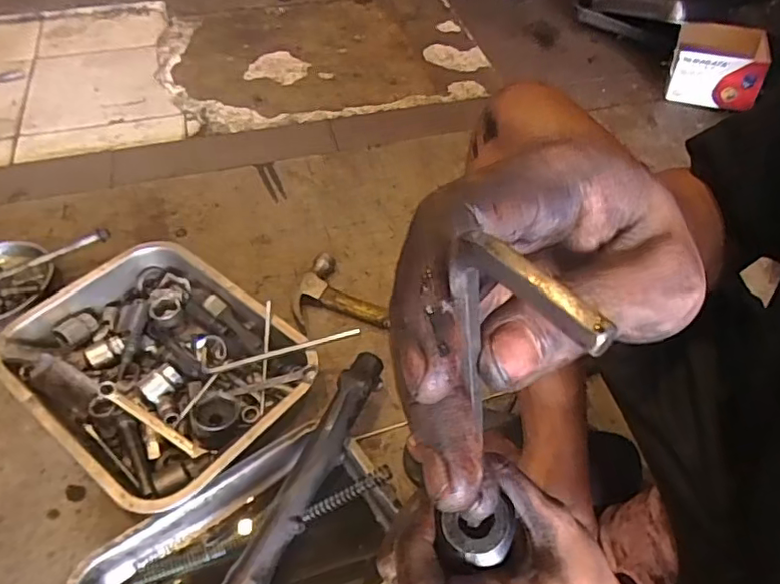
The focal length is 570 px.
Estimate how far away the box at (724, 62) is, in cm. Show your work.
Endpoints: (669, 66), (770, 66)
Physical size ≈ 21.5 cm
Size in the image = 770 - 669 = 101 px
Depth = focal length * physical size / size in the image = 570 * 21.5 / 101 = 121.3 cm
